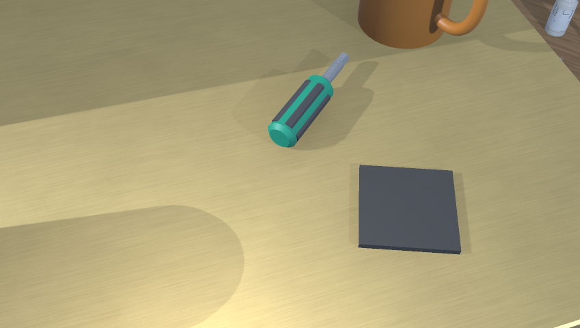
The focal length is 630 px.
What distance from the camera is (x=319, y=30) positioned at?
20.25 inches

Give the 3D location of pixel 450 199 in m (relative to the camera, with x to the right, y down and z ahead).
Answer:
(0.103, 0.023, 0.406)

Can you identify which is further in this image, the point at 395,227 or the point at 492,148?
the point at 492,148

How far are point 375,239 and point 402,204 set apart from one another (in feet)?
0.11

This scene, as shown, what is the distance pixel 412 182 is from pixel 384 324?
10.1cm

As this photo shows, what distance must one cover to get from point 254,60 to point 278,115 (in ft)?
0.27

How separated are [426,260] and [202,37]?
0.832 ft

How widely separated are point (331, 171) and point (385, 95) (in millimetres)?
83

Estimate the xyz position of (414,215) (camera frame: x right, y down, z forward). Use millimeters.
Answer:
(79, 33, 398)

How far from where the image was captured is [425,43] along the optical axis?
1.645 ft

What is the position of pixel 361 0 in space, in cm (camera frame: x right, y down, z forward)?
(5.7, -13.0, 50.2)

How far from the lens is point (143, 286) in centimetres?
37.1

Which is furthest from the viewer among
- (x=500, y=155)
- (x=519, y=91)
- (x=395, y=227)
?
(x=519, y=91)

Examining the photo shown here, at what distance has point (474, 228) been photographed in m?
0.40

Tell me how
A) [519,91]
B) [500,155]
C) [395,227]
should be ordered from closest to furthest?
[395,227], [500,155], [519,91]

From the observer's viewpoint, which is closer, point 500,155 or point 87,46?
point 500,155

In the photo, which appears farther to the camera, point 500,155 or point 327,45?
point 327,45

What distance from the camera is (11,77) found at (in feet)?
1.56

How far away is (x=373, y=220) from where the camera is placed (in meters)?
0.40

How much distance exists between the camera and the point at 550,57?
19.56 inches

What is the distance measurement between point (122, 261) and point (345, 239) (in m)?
0.14

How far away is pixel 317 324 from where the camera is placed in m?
0.36

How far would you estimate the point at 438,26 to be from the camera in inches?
19.14
